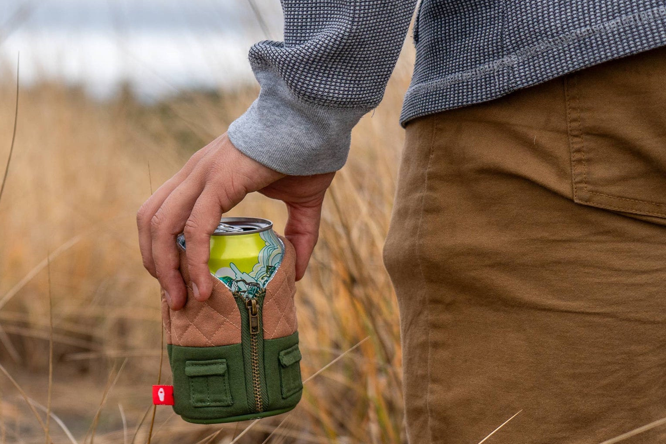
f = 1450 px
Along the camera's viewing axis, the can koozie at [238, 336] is 89 cm out.
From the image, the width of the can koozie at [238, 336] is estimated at 9 cm.
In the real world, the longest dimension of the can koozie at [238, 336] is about 13 cm.
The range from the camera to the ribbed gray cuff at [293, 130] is 85 cm.
